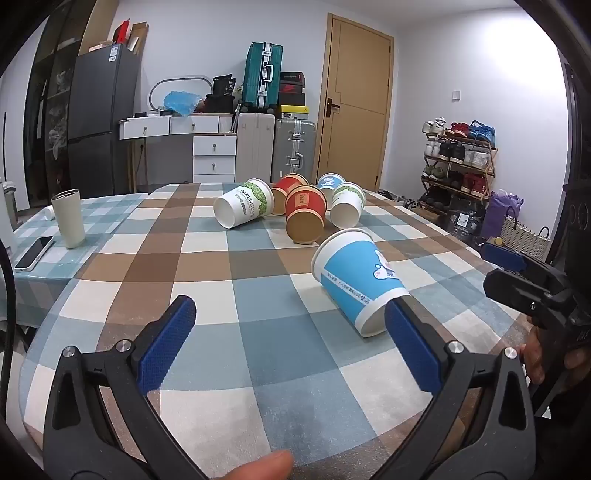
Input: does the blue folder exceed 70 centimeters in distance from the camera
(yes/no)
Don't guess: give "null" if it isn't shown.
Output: null
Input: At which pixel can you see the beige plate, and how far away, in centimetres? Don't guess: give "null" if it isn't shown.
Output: null
Input: which of the point at (224, 377) and the point at (277, 232) does the camera see from farther away
Output: For the point at (224, 377) versus the point at (277, 232), the deeper object is the point at (277, 232).
Input: Is there a checked tablecloth in this image? (yes/no)
Output: yes
